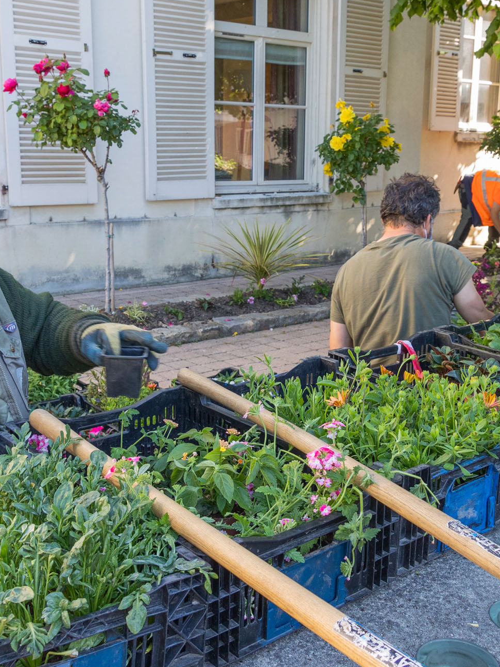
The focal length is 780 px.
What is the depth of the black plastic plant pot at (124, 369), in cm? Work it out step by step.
Opposite edges: (130, 345), (130, 398)
Physical size ≈ 13.3 cm
Size in pixels = 398 - 345 = 53 px
Depth = focal length · physical size / size in pixels = 780 · 13.3 / 53 = 195.7 cm
